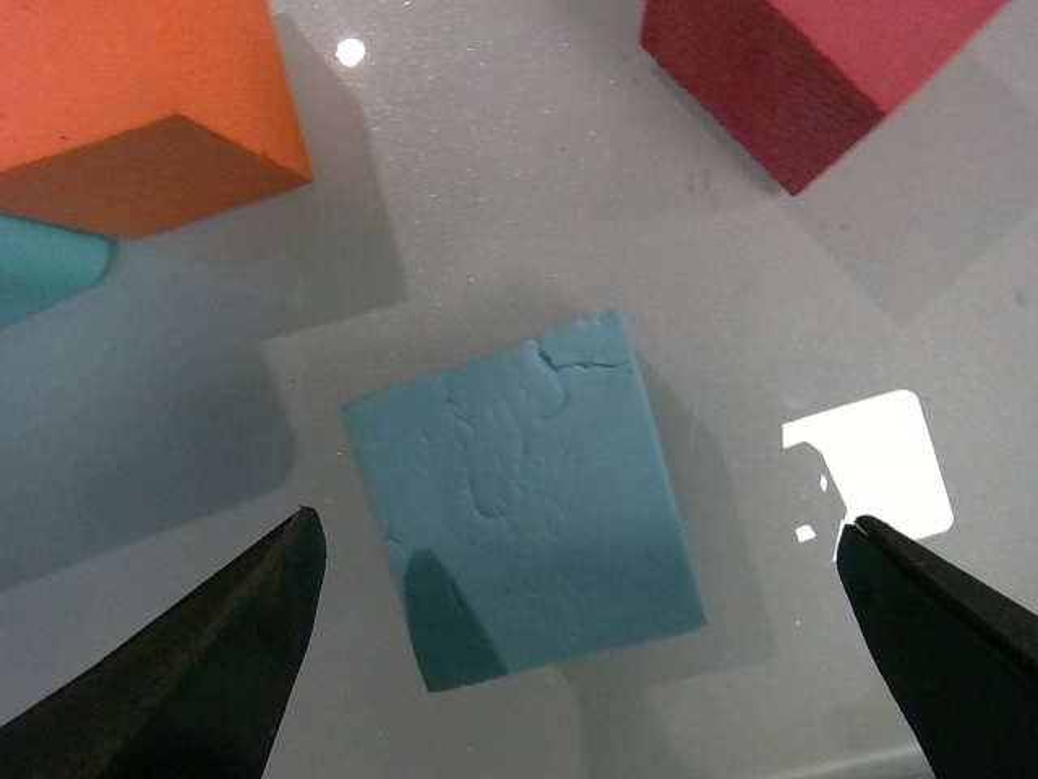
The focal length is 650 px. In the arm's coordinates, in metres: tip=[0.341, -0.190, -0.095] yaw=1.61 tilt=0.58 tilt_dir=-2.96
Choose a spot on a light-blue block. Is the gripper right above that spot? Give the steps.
Light-blue block: pixel (521, 486)
Where the gripper would land: (573, 518)
Error right in the image ≈ -0.011 m
Error up in the image ≈ 0.006 m
Image right, in the arm's axes = (cos(yaw), sin(yaw)) = (cos(1.61), sin(1.61)) = (-0.039, 0.999)
Image up, in the arm's axes = (-sin(yaw), cos(yaw)) = (-0.999, -0.039)
Move = error right × image right + error up × image up = -0.011 × (-0.039, 0.999) + 0.006 × (-0.999, -0.039) = (-0.006, -0.011) m
New position = tip + move = (0.341, -0.190) + (-0.006, -0.011) = (0.335, -0.201) m
Distance to move = √((-0.006)² + (-0.011)²) = 0.013 m
Lined up (within 0.02 m)? 0.013 < 0.02, so yes
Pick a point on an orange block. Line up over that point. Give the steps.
Orange block: pixel (130, 81)
Where the gripper would land: (573, 518)
Error right in the image ≈ -0.092 m
Error up in the image ≈ 0.087 m
Image right, in the arm's axes = (cos(yaw), sin(yaw)) = (cos(1.61), sin(1.61)) = (-0.039, 0.999)
Image up, in the arm's axes = (-sin(yaw), cos(yaw)) = (-0.999, -0.039)
Move = error right × image right + error up × image up = -0.092 × (-0.039, 0.999) + 0.087 × (-0.999, -0.039) = (-0.083, -0.095) m
New position = tip + move = (0.341, -0.190) + (-0.083, -0.095) = (0.258, -0.285) m
Distance to move = √((-0.083)² + (-0.095)²) = 0.126 m
Already lined up (within 0.02 m)? 0.126 ≥ 0.02, so no
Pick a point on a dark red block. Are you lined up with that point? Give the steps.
Dark red block: pixel (811, 64)
Where the gripper would land: (573, 518)
Error right in the image ≈ 0.042 m
Error up in the image ≈ 0.086 m
Image right, in the arm's axes = (cos(yaw), sin(yaw)) = (cos(1.61), sin(1.61)) = (-0.039, 0.999)
Image up, in the arm's axes = (-sin(yaw), cos(yaw)) = (-0.999, -0.039)
Move = error right × image right + error up × image up = 0.042 × (-0.039, 0.999) + 0.086 × (-0.999, -0.039) = (-0.088, 0.039) m
New position = tip + move = (0.341, -0.190) + (-0.088, 0.039) = (0.253, -0.151) m
Distance to move = √((-0.088)² + 0.039²) = 0.096 m
Lined up (within 0.02 m)? 0.096 ≥ 0.02, so no
